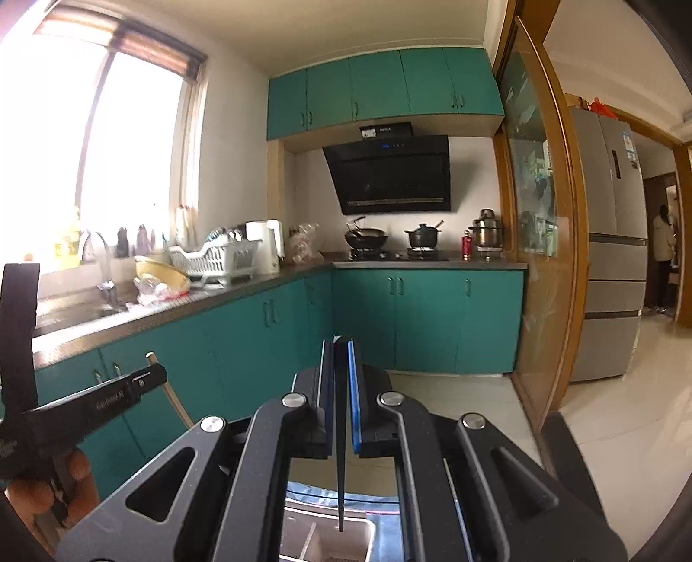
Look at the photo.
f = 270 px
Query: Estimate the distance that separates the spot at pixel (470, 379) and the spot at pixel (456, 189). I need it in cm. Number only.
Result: 142.8
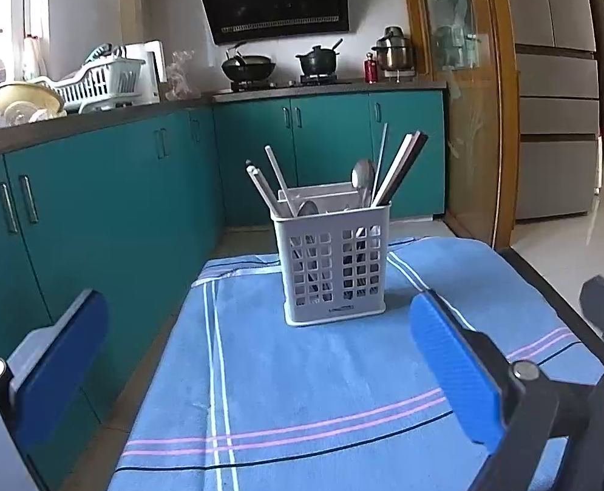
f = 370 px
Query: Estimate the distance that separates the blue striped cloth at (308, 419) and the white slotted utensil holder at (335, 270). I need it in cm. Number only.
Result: 19.0
